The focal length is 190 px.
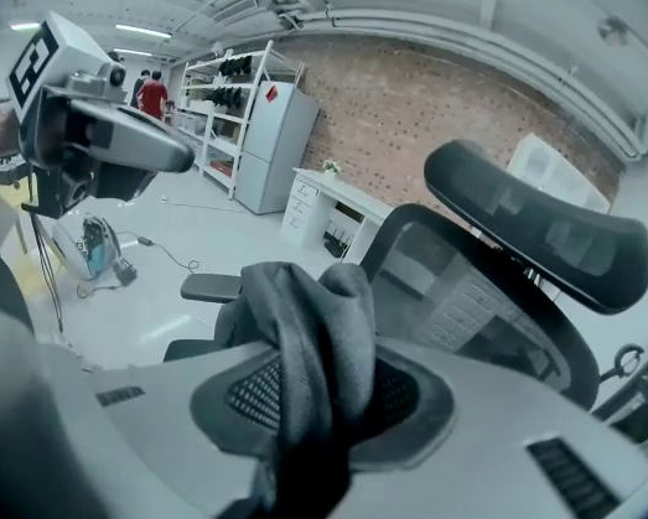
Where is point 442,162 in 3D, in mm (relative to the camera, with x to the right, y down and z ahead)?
(204, -161, 261)

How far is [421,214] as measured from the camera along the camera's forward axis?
388 mm

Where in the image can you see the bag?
(306, 325)

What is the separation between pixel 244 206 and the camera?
7.327 ft

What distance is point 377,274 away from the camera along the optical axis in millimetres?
458

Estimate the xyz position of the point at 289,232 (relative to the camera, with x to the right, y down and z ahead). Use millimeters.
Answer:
(-378, -293, 1989)

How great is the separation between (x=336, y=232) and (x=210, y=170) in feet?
7.152

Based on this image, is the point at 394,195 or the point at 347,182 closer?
the point at 394,195

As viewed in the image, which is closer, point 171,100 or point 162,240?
point 162,240

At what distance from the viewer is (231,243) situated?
159.4 centimetres

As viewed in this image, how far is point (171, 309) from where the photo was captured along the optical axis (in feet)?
2.982

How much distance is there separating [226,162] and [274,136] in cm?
147.2

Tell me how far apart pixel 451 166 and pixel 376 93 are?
6.707ft

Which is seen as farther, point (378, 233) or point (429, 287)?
point (378, 233)

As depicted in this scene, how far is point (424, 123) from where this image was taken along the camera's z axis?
1404mm

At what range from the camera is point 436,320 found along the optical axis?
325mm

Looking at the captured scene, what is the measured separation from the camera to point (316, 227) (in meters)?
2.016

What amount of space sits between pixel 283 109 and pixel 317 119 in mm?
575
